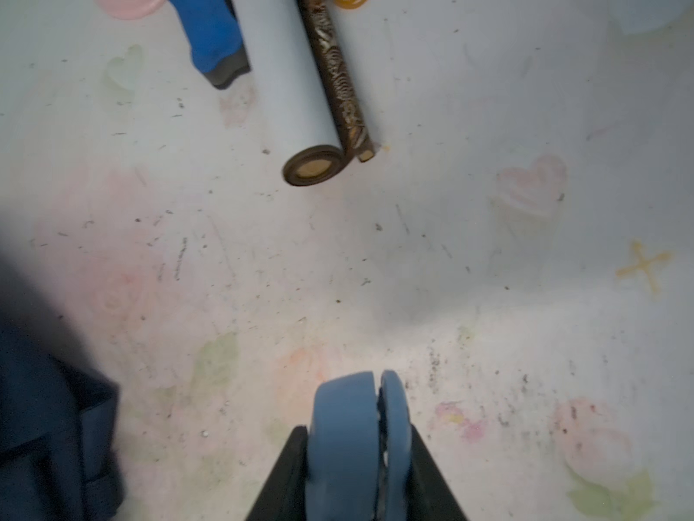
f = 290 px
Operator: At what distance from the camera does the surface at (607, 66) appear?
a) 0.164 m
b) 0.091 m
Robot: a
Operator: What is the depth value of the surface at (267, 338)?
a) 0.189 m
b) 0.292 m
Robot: a
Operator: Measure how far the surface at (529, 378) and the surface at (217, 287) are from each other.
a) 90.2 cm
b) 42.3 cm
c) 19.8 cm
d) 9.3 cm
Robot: c
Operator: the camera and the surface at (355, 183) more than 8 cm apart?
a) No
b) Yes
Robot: b
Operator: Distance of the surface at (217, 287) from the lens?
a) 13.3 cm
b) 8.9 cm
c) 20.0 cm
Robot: c
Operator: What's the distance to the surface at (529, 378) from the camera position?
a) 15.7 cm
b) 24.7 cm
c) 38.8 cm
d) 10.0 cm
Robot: a
